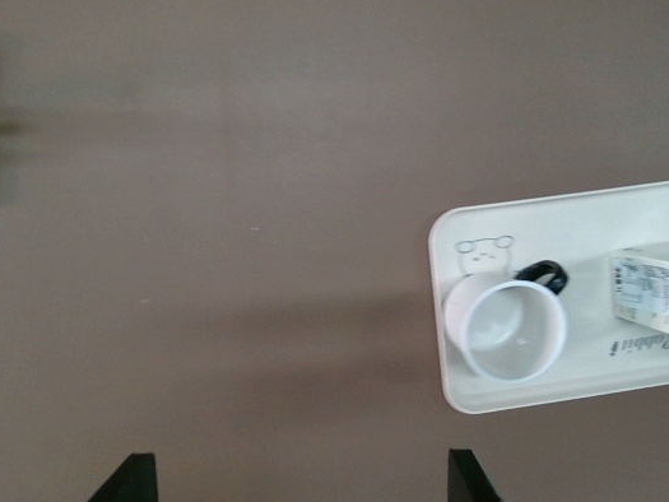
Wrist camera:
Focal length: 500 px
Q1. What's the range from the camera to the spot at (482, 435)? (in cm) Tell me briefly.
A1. Around 53.1 cm.

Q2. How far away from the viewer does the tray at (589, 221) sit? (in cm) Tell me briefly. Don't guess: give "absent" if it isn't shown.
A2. Roughly 51.4 cm from the viewpoint.

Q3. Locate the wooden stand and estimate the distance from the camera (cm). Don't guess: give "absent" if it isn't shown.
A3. absent

